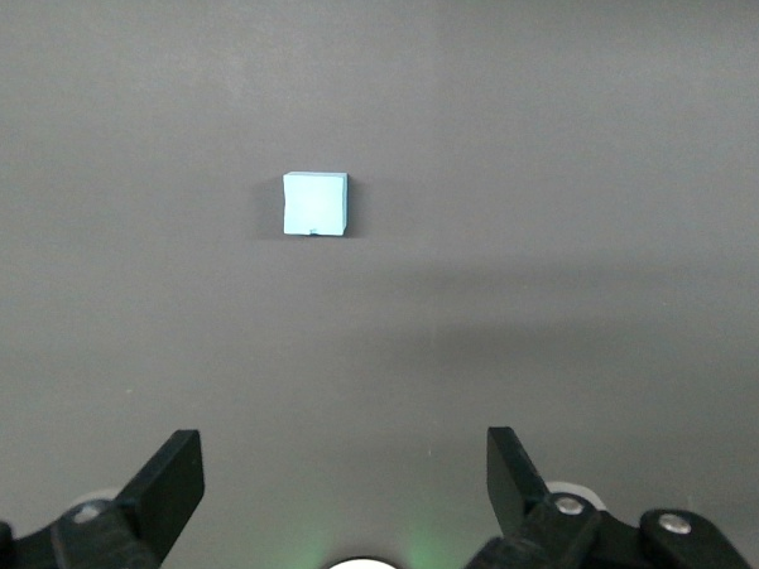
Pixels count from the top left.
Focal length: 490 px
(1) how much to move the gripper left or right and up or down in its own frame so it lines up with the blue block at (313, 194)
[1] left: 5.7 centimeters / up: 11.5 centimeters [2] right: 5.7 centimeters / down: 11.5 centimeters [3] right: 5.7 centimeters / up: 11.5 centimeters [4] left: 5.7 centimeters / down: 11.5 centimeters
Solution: 1
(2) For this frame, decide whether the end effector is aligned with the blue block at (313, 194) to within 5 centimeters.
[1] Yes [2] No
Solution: 2
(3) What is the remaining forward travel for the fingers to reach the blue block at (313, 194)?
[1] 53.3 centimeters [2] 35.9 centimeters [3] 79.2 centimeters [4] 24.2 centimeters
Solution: 2
